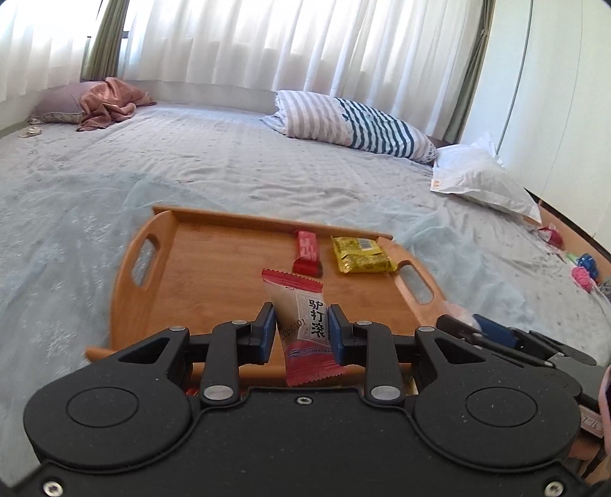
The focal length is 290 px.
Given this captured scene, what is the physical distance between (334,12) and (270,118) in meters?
0.810

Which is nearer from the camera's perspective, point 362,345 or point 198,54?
point 362,345

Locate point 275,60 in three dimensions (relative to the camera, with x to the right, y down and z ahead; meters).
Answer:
(-0.167, -1.038, 1.397)

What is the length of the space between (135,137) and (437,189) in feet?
3.467

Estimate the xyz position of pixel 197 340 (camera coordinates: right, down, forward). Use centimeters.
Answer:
(-3.8, 3.5, 9.3)

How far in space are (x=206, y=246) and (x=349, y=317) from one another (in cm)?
19.3

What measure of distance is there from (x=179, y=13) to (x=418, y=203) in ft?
5.287

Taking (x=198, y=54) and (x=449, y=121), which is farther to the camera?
(x=449, y=121)

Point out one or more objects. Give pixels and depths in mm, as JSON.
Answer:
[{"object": "pale blue bedspread", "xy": [76, 199], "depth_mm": 332}, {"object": "pink-and-white snack packet", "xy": [304, 325], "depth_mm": 136}, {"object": "red bar", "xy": [307, 252], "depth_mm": 361}, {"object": "wooden tray", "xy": [214, 275], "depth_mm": 304}, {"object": "striped pillow", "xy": [351, 126], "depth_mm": 1246}, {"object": "white pillow", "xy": [481, 180], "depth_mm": 937}]

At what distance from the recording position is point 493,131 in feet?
4.342

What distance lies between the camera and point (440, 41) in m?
1.408

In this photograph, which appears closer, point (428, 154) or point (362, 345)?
point (362, 345)

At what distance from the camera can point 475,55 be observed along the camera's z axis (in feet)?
4.722

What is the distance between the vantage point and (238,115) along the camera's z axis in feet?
4.421

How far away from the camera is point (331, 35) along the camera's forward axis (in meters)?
1.345

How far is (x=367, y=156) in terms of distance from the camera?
1161 millimetres

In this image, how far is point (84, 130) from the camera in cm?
69.1

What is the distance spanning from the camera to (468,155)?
3.781 ft
